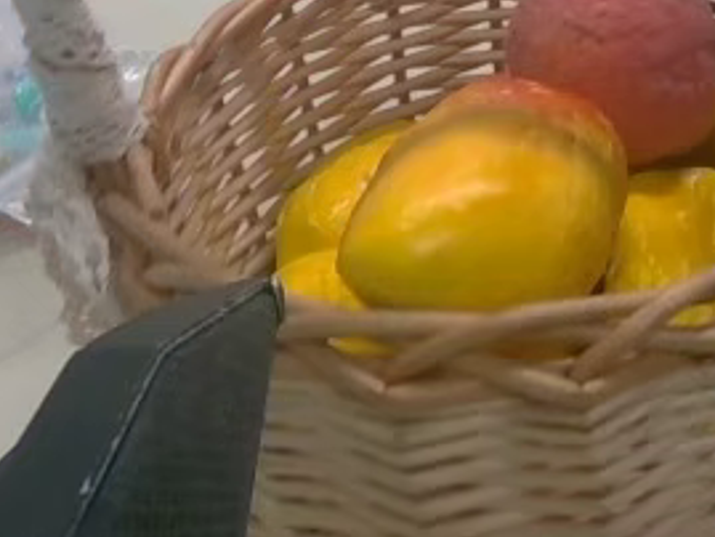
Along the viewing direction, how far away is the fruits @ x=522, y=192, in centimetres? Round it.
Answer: From the lens, the fruits @ x=522, y=192 is about 21 centimetres away.
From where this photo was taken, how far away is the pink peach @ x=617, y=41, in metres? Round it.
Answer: The pink peach @ x=617, y=41 is at a depth of 0.25 metres.
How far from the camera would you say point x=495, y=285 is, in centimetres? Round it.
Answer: The depth of point x=495, y=285 is 21 centimetres.
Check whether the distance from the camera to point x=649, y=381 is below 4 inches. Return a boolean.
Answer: false
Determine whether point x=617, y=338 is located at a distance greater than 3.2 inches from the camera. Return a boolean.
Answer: true
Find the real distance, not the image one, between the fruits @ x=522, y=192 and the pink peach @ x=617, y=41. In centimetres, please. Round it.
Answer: The direct distance between the fruits @ x=522, y=192 and the pink peach @ x=617, y=41 works out to 6 centimetres.
